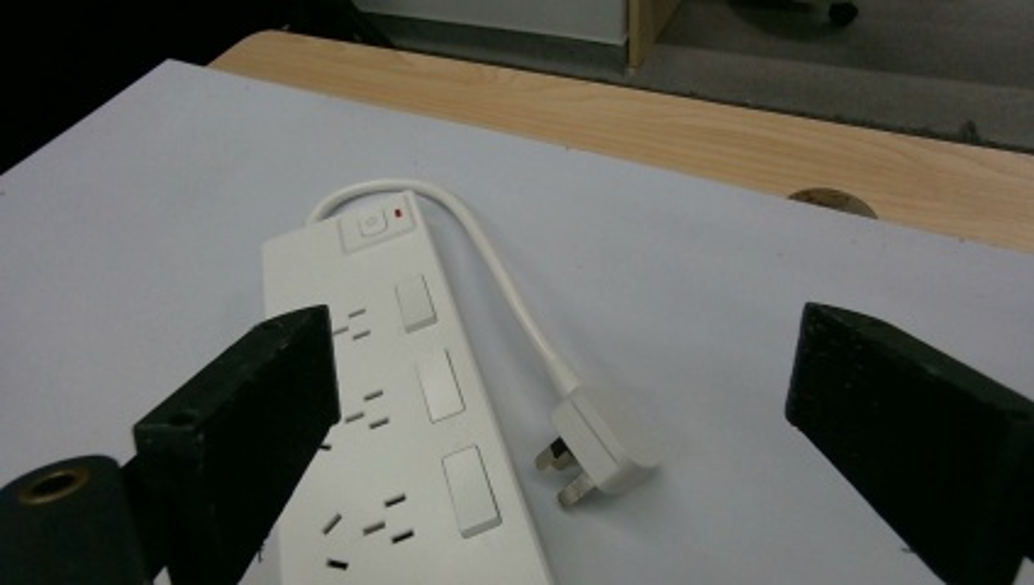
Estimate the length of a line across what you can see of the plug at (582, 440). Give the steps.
True size ≈ 3.4 cm
Edge pixels: (559, 408), (619, 490)
Size in the image = √((619 - 559)² + (490 - 408)²) = 102 px
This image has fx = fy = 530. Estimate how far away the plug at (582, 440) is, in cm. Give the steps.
Depth = focal length · true size / size in the image = 530 · 3.4 / 102 = 17.7 cm
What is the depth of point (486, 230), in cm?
29.0
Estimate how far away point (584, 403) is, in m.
0.183
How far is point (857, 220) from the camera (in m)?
0.256
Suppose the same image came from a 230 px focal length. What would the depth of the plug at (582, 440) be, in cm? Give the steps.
Depth = focal length · true size / size in the image = 230 · 3.4 / 102 = 7.7 cm
